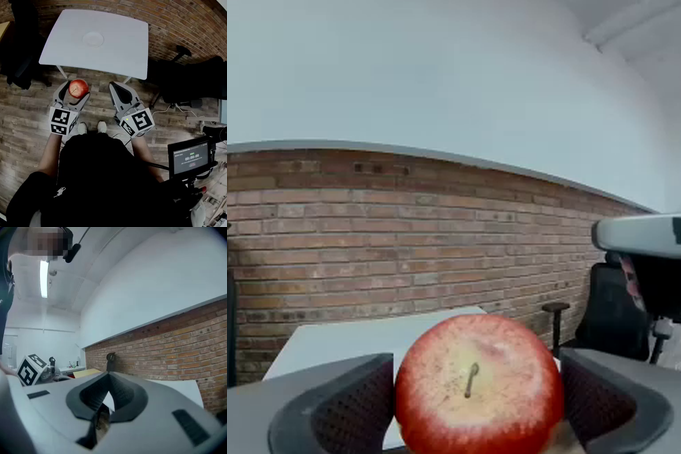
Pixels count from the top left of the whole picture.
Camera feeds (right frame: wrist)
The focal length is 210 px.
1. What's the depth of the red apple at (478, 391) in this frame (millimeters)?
65 millimeters or so.
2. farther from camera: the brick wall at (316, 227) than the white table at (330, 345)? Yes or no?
yes
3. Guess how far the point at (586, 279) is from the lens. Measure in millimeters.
1301 millimeters or so.
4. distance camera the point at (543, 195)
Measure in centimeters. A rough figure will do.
Around 115 centimeters.
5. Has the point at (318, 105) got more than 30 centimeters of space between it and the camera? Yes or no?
yes
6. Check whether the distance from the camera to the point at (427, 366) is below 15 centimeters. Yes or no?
yes
